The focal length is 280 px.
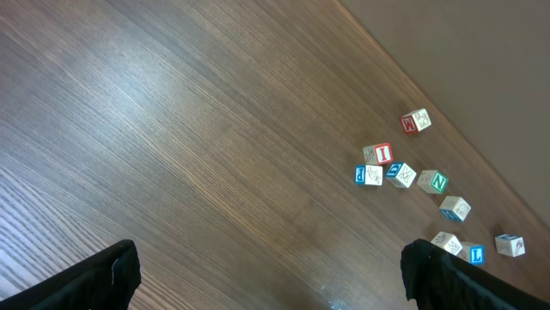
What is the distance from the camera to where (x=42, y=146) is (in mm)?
344

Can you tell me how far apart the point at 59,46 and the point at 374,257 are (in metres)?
0.55

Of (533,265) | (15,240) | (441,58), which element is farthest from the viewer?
(533,265)

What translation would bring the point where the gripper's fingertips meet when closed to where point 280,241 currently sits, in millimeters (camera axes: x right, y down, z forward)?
(7, 93, 319)

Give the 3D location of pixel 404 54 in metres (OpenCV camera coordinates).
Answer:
(0.221, -0.174, 0.478)

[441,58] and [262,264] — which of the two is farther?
[441,58]

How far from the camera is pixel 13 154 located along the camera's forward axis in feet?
1.10

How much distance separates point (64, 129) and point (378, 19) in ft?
1.61

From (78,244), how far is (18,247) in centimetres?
6.2

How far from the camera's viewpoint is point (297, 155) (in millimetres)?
432

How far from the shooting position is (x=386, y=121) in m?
0.48

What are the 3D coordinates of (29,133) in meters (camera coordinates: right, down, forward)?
(-0.305, -0.028, 0.341)

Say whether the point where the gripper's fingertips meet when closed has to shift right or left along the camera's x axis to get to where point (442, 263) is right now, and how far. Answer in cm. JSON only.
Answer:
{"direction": "right", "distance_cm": 4.7}

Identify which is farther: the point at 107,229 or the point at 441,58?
the point at 441,58

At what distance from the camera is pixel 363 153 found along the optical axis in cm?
46.3

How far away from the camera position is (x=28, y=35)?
1.147ft

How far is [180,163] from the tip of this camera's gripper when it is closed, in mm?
320

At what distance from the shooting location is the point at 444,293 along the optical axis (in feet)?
0.26

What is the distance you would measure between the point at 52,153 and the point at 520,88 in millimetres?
639

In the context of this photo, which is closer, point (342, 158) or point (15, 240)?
point (15, 240)

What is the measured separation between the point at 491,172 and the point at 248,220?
18.89 inches

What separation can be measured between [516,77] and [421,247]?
0.44m

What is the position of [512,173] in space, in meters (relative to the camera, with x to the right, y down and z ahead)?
(0.448, 0.033, 0.524)

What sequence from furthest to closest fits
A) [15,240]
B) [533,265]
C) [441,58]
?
[533,265] → [441,58] → [15,240]

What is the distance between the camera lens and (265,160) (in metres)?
0.42

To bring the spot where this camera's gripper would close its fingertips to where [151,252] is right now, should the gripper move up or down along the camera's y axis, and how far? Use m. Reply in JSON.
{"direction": "down", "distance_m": 0.094}

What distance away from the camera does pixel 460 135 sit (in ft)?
1.72
